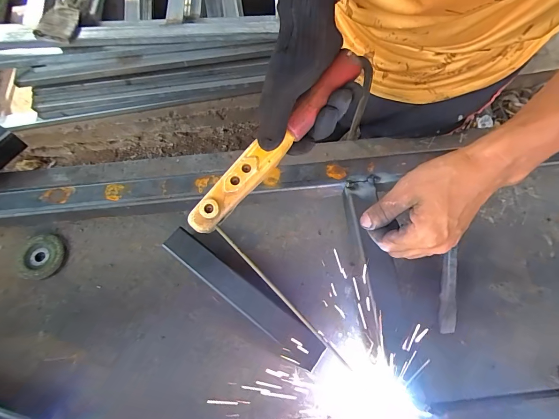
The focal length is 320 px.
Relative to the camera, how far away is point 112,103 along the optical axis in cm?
121.7

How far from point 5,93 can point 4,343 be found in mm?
1172

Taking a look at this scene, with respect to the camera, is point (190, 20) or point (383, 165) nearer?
point (383, 165)

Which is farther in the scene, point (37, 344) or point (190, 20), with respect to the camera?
point (190, 20)

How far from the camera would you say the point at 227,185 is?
31.9 centimetres

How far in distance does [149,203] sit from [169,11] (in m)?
0.985

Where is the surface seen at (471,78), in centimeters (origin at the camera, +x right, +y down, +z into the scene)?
(25.5, -17.4, 42.4)

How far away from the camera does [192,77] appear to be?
3.978 ft

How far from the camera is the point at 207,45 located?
1168 millimetres

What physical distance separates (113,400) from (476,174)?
48.7cm

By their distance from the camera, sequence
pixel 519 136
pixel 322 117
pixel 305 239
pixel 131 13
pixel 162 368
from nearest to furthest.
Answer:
pixel 519 136 < pixel 322 117 < pixel 162 368 < pixel 305 239 < pixel 131 13

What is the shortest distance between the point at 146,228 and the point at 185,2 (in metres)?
1.024

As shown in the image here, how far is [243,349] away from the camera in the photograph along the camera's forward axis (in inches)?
17.25

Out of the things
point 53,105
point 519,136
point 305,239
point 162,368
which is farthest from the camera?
point 53,105

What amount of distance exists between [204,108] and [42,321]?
104.3cm

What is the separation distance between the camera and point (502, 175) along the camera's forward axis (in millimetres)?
277

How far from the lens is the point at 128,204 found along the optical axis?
1.386ft

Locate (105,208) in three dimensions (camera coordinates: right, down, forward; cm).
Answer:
(-22.8, -0.2, 41.9)

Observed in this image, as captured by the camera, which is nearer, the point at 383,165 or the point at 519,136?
the point at 519,136

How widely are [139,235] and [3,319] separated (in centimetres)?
20.9

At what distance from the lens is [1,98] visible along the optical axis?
3.836 feet

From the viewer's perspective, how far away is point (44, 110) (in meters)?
1.106

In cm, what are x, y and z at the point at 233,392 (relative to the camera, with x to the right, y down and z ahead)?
(-6.0, 24.0, 41.8)
